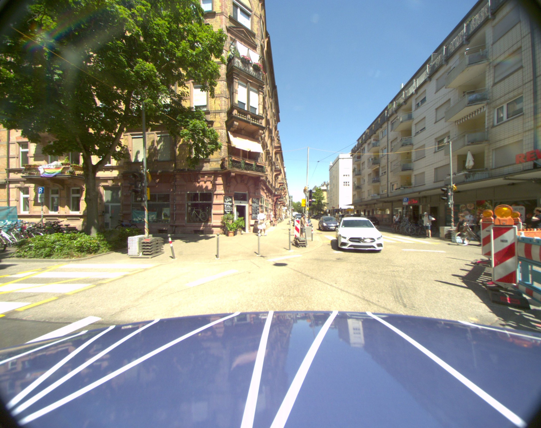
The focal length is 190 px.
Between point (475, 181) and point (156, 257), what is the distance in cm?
1991

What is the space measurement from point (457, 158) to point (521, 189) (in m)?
4.98

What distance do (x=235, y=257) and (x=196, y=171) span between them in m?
7.94

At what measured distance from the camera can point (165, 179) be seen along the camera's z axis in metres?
13.4

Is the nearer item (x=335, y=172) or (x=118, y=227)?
(x=118, y=227)

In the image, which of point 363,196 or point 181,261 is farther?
point 363,196

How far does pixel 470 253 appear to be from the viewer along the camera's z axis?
8.67 meters

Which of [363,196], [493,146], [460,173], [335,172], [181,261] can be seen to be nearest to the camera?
[181,261]

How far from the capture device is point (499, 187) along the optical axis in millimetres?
12390

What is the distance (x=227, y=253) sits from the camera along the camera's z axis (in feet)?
27.6

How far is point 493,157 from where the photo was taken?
491 inches

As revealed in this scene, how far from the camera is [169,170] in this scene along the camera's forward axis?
1320cm

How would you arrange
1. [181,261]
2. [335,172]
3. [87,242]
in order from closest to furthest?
[181,261]
[87,242]
[335,172]

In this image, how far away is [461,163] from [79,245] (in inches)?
971

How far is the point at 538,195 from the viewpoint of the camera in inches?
408

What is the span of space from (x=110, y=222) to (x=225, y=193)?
28.6ft

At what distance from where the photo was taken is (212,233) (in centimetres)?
1287

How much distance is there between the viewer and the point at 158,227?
13.4 metres

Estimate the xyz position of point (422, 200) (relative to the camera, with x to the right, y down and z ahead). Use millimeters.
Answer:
(15625, -1605, 19719)

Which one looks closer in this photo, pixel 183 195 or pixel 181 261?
pixel 181 261

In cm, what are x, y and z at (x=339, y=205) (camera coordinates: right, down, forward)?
(1966, -322, 5535)

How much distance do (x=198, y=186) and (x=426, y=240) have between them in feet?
53.1

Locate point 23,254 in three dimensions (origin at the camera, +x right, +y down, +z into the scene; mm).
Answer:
(-8846, 1359, 6783)
